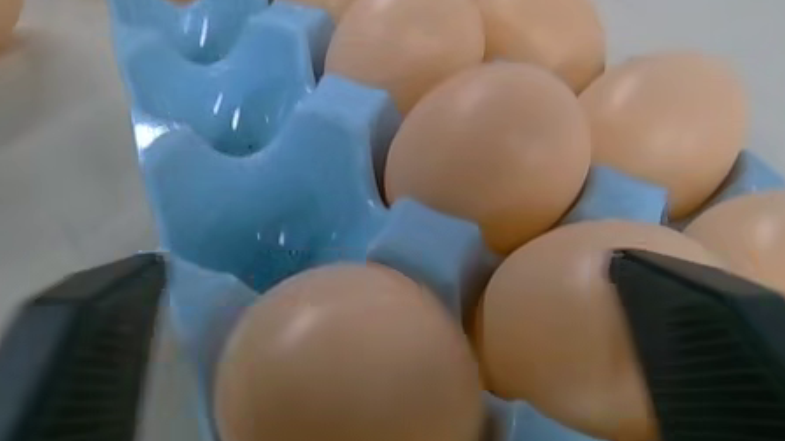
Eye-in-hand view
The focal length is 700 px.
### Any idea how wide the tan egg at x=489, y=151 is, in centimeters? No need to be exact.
The true width of the tan egg at x=489, y=151 is 4 centimetres.

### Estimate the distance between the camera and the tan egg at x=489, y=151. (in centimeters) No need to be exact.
The camera sees the tan egg at x=489, y=151 at a depth of 15 centimetres.

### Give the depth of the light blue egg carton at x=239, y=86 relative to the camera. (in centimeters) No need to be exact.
The camera depth at the light blue egg carton at x=239, y=86 is 20 centimetres.

